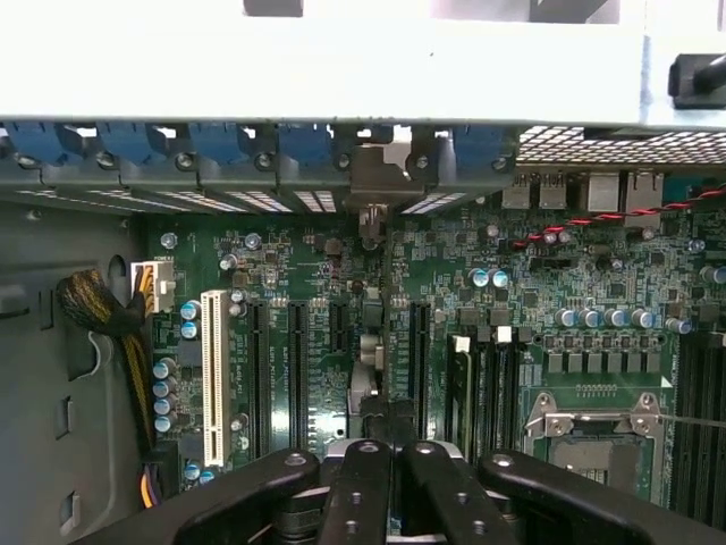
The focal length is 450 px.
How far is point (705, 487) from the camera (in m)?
0.238
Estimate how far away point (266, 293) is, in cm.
22.5
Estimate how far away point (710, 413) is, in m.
0.235
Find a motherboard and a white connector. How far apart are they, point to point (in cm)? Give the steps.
Motherboard: at (538, 346), depth ≈ 23.1 cm
White connector: at (216, 300), depth ≈ 21.2 cm
Offset in the image plane ≈ 16.3 cm
Depth offset = 23.1 − 21.2 = 1.9 cm
Total distance = √(offset in the image plane² + depth offset²) = √(16.3² + 1.9²) = 16.4 cm
